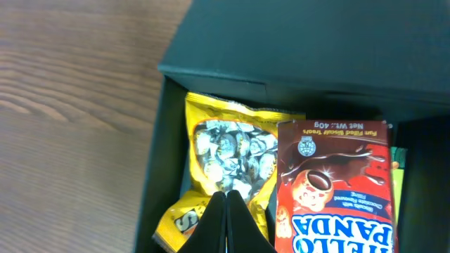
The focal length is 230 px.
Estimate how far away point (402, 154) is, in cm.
17.6
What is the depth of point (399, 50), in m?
0.151
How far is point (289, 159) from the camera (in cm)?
15.4
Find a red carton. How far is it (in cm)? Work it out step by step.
Pixel: (334, 183)
Endpoints: (278, 186), (390, 186)
Size in pixels = 390 − 278 = 112 px
Real size ≈ 6.7 cm
Distance = focal length × real size ÷ size in pixels = 230 × 6.7 ÷ 112 = 13.8 cm
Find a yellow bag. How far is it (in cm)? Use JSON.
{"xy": [228, 151], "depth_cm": 19.9}
